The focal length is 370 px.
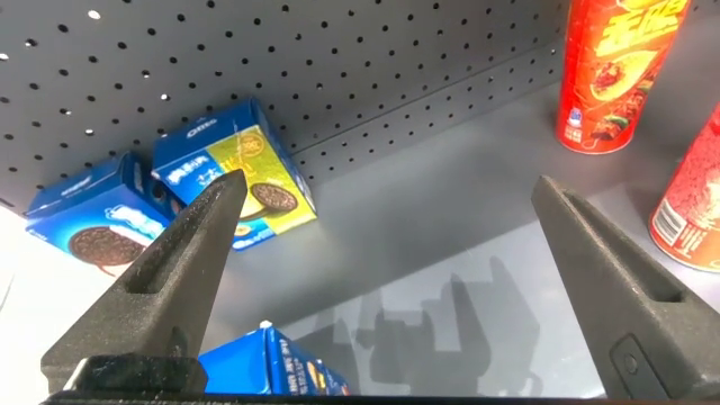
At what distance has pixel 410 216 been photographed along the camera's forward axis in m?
0.38

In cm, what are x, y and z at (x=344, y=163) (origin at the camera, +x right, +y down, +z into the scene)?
(-2.1, -5.4, 44.1)

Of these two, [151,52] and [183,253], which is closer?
[183,253]

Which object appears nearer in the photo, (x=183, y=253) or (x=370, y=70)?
(x=183, y=253)

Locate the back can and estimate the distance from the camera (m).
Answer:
(613, 73), 0.297 m

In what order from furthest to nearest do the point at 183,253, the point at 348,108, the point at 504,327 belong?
the point at 348,108
the point at 504,327
the point at 183,253

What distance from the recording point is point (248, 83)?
0.34 metres

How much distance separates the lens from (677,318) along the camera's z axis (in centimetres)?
6.8

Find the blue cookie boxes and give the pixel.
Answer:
(231, 169)

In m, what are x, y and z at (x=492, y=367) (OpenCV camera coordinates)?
(0.095, 0.117, 0.270)

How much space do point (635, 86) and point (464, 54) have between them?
0.16 meters

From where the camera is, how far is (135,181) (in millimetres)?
334

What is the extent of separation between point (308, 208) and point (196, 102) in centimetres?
15.3

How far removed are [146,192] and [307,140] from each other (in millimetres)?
167

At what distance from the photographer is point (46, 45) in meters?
0.27

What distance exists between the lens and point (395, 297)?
1.075 feet

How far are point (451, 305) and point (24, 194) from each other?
1.363 feet

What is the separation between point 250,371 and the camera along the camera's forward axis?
161 mm

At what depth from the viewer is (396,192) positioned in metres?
0.41
